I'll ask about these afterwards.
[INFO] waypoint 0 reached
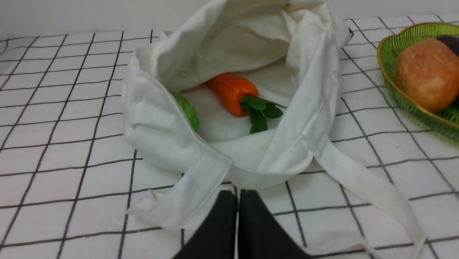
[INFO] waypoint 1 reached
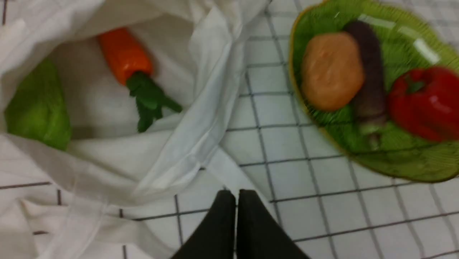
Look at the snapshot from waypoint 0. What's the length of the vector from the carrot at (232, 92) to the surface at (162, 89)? 13.9 centimetres.
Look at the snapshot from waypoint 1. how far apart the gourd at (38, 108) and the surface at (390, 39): 42.6 centimetres.
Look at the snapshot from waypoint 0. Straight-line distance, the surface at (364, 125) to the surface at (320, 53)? 10.2 centimetres.
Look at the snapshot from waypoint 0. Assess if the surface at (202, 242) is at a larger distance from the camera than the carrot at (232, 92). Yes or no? No.
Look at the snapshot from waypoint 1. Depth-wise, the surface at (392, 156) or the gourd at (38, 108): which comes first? The gourd at (38, 108).
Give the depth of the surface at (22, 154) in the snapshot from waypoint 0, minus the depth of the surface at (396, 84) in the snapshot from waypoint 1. -5.3 centimetres.
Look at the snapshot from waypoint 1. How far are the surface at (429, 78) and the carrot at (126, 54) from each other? 31.4 centimetres.
